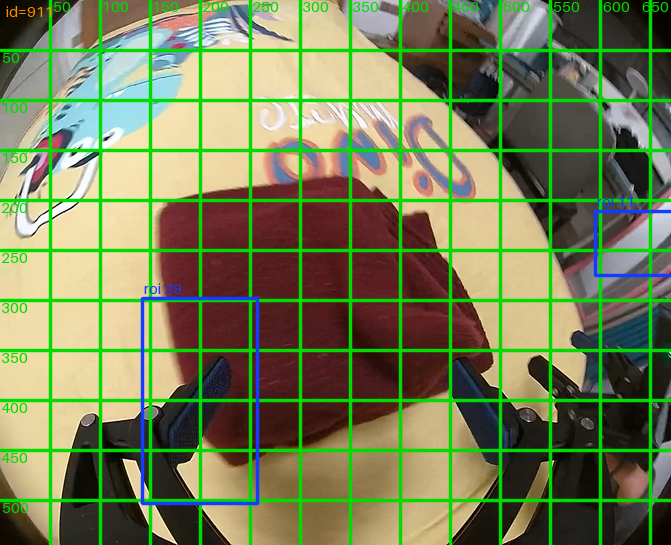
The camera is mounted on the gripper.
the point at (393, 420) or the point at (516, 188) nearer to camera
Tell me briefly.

The closer one is the point at (393, 420).

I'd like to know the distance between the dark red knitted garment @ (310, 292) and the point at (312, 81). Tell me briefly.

Estimated: 500mm.

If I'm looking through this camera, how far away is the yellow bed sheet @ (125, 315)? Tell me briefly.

I'd estimate 195mm.

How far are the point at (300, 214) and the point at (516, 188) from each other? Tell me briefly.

Around 529mm, point to point.

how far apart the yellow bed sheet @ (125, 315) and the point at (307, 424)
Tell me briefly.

About 207mm.

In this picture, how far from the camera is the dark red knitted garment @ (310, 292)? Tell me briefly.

Around 185mm.

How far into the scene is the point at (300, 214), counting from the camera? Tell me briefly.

That's 203mm.

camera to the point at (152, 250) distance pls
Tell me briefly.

Close to 224mm.

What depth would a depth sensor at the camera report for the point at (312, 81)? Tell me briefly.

It's roughly 428mm from the lens.

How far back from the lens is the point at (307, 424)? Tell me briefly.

The camera is 154mm from the point at (307, 424).

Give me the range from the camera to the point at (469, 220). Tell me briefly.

The camera is 346mm from the point at (469, 220).

